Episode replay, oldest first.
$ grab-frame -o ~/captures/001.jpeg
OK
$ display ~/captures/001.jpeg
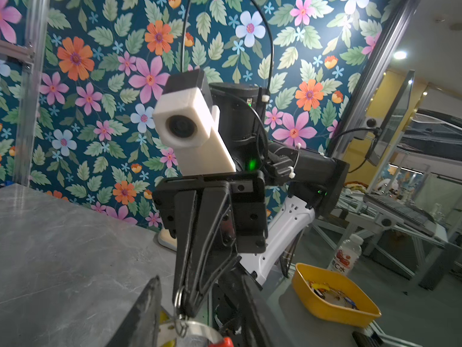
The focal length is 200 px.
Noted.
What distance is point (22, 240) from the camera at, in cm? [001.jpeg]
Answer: 42.4 cm.
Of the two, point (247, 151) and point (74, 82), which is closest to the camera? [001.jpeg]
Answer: Point (247, 151).
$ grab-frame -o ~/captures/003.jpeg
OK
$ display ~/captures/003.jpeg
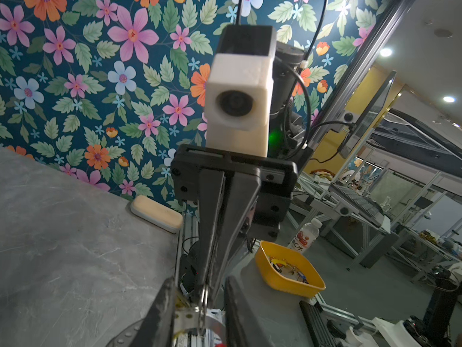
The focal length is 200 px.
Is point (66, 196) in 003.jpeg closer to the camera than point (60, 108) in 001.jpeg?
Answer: Yes.
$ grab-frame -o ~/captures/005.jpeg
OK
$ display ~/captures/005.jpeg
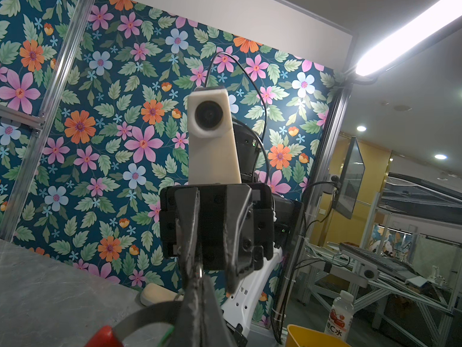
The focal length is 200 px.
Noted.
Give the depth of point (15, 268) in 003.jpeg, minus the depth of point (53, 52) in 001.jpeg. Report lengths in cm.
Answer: -24.3 cm.
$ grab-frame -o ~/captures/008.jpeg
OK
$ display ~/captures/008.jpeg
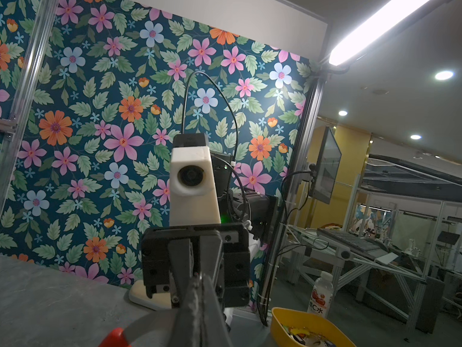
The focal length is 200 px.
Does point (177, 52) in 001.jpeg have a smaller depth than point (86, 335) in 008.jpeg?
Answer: No.
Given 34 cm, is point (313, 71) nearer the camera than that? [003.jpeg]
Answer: No.
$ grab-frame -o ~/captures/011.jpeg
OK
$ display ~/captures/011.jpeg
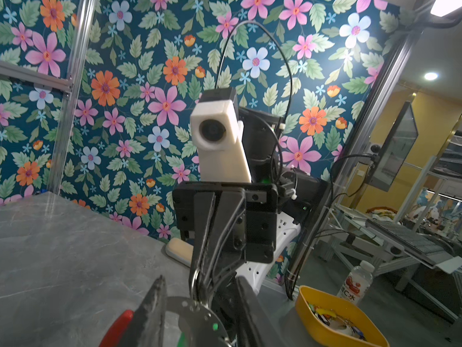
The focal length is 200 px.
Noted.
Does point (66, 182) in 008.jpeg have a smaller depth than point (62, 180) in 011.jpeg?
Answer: Yes.
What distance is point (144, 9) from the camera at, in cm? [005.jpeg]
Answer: 71.6 cm.
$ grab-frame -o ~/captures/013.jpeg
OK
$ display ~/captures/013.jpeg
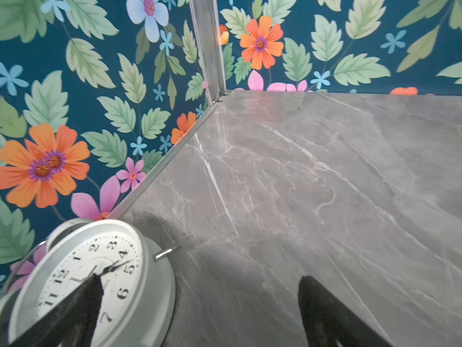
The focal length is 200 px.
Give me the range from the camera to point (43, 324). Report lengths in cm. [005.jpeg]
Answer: 38.9 cm.
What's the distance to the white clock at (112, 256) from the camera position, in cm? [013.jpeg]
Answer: 15.1 cm.
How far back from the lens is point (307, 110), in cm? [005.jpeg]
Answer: 80.4 cm.
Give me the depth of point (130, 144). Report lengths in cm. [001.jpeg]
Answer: 66.3 cm.
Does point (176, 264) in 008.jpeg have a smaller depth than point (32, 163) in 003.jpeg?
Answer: Yes.
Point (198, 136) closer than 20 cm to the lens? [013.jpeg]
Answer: No.
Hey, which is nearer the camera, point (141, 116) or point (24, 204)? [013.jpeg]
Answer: Point (24, 204).
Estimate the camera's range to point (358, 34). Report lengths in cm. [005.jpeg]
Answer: 91.9 cm.
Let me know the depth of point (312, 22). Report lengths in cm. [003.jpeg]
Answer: 61.8 cm.
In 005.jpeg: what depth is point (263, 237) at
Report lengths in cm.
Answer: 19.1 cm.
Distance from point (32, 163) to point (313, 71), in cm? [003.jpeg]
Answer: 91.3 cm.
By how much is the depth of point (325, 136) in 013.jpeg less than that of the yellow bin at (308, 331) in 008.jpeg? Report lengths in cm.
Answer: 43.3 cm.
